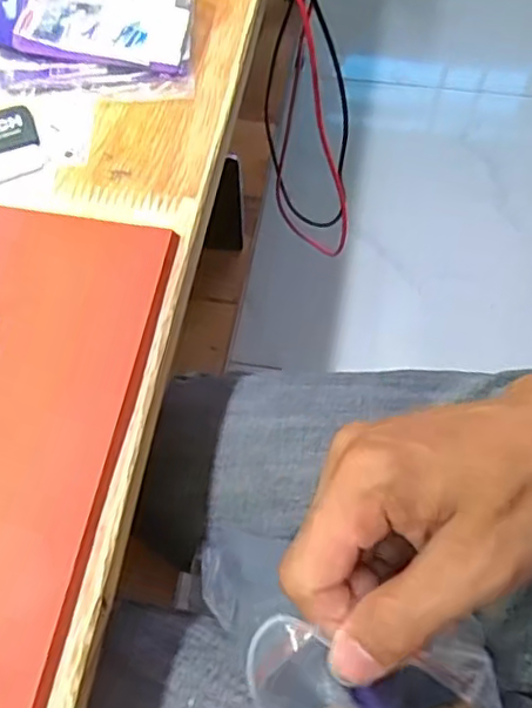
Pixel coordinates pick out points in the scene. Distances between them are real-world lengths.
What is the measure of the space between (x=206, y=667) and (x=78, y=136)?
261 millimetres

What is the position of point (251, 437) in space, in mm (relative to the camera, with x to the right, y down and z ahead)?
(-8, 45, 393)

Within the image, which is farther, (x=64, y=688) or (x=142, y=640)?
(x=142, y=640)

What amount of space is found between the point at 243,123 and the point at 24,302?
2.896ft

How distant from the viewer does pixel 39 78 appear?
1.097 feet

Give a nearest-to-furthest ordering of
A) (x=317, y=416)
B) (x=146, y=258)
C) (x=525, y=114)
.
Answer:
(x=146, y=258) → (x=317, y=416) → (x=525, y=114)

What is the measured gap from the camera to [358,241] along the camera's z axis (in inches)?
48.14

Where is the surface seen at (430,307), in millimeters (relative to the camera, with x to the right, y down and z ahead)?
(304, -89, 1297)

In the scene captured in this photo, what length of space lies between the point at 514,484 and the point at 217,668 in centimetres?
18.8

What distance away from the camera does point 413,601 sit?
231 millimetres

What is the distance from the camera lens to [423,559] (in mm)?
235

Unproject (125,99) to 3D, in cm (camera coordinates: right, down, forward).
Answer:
(-6.8, -12.4, 33.1)

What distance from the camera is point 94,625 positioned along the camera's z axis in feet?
0.79

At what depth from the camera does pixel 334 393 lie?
0.41m

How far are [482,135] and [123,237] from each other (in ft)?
3.62

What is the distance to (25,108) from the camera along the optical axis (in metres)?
0.33

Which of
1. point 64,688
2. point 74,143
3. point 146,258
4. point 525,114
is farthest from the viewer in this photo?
point 525,114

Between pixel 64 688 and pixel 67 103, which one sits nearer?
pixel 64 688

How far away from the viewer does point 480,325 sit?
1.31 meters

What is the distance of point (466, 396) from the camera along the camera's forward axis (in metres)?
0.41

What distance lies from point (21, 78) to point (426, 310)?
1058 millimetres

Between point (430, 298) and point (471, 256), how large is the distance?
10.5 centimetres

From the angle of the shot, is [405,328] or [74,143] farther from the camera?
[405,328]
